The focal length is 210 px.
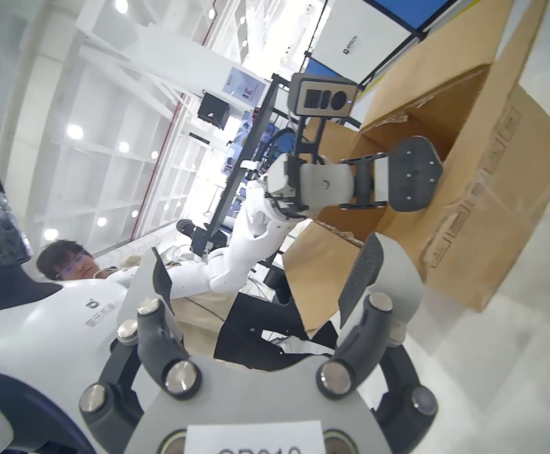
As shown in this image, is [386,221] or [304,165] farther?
[386,221]

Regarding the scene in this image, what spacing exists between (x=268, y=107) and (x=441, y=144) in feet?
2.637

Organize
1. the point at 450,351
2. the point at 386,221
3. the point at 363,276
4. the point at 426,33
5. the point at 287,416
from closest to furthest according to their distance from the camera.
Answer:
the point at 287,416
the point at 363,276
the point at 450,351
the point at 386,221
the point at 426,33

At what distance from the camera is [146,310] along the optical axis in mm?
76

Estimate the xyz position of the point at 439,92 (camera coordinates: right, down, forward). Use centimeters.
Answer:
(22.1, -17.5, 24.8)

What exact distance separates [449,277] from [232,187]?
880mm

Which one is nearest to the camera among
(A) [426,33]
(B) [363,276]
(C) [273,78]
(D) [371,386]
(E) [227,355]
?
(B) [363,276]

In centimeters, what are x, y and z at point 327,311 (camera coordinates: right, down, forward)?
(7.0, 10.2, 24.9)

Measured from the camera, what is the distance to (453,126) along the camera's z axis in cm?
28.6

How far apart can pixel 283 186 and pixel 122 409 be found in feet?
0.534

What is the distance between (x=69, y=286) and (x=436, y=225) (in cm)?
61.9

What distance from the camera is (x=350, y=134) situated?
1.589ft

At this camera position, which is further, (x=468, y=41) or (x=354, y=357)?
(x=468, y=41)

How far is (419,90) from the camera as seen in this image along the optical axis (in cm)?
28.9

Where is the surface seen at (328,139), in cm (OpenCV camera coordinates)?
(14.1, -20.8, 49.2)

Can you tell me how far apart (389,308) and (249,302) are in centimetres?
133.6

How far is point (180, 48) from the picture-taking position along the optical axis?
11.190 ft

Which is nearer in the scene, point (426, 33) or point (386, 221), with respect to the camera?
point (386, 221)

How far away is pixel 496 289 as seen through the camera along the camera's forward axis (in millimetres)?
240

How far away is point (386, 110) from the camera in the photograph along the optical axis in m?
0.375

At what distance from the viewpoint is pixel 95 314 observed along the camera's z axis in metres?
0.353

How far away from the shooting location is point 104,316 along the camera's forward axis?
0.355 metres

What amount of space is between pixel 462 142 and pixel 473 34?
0.152 meters
